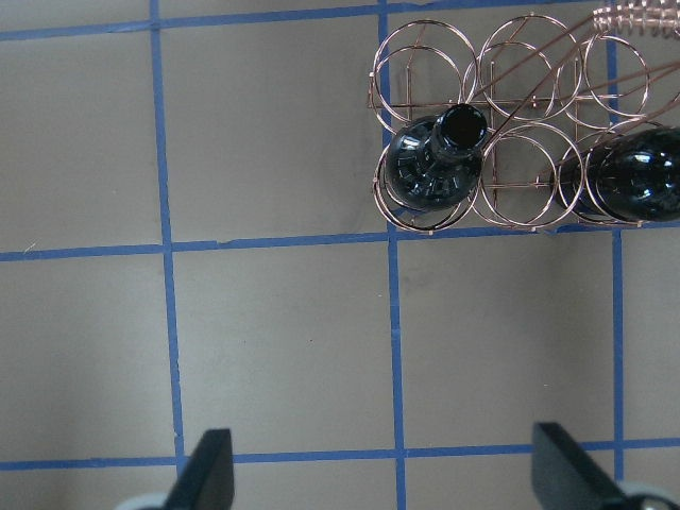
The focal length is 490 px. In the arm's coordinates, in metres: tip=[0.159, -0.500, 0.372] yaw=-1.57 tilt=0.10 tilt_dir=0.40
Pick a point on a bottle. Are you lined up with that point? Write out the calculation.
Bottle: pixel (454, 133)
Going straight down, the gripper lands at: (368, 308)
Offset right in the picture ≈ 0.046 m
Offset up in the picture ≈ 0.124 m
Picture right, in the arm's axes = (cos(yaw), sin(yaw)) = (cos(-1.57), sin(-1.57)) = (0.001, -1.000)
Picture up, in the arm's axes = (-sin(yaw), cos(yaw)) = (1.000, 0.001)
Move = offset right × picture right + offset up × picture up = 0.046 × (0.001, -1.000) + 0.124 × (1.000, 0.001) = (0.124, -0.046) m
Target = tip + move = (0.159, -0.500) + (0.124, -0.046) = (0.283, -0.546) m
Length of the move = √(0.124² + (-0.046)²) = 0.132 m
Lined up (within 0.02 m)? 0.132 ≥ 0.02, so no
